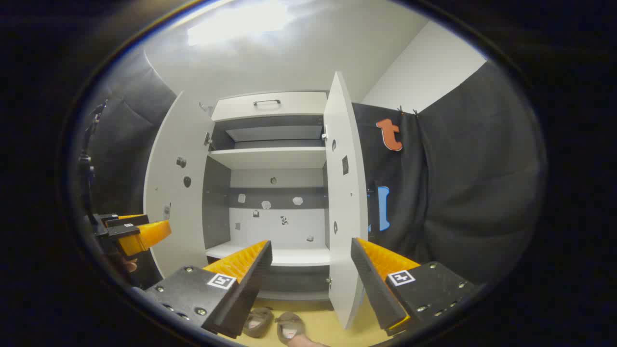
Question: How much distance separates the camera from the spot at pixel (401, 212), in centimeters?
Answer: about 82.3 centimeters

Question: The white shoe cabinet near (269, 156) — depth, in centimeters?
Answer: about 59.7 centimeters

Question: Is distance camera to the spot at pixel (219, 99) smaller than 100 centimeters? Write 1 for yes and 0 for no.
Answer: 1

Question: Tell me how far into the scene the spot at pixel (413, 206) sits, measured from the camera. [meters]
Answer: about 0.815 meters

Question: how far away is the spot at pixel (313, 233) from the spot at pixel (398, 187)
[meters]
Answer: about 0.606 meters

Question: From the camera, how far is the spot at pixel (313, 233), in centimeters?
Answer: about 71.2 centimeters

